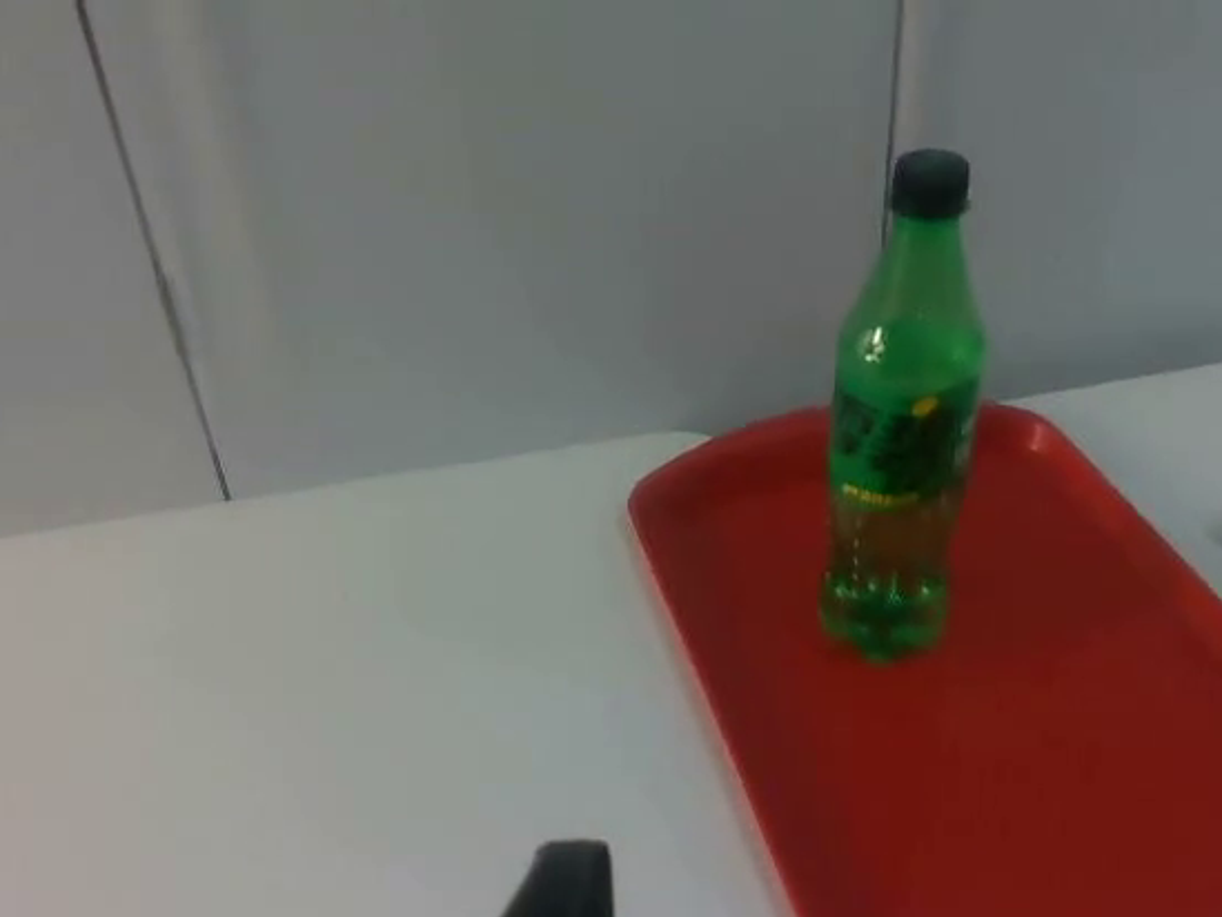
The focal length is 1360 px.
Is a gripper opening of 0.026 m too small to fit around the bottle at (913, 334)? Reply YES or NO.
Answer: YES
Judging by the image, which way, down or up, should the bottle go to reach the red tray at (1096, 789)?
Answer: down
